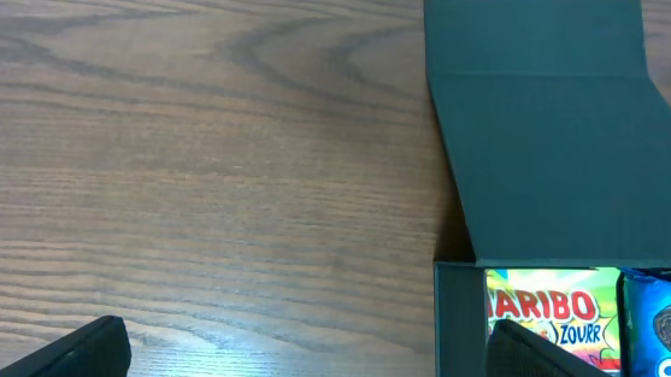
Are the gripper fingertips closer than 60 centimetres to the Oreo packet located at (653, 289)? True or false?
true
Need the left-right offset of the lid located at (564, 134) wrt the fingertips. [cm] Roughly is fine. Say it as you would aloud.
twenty-one centimetres right
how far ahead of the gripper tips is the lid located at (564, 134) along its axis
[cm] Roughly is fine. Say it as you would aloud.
twenty-three centimetres
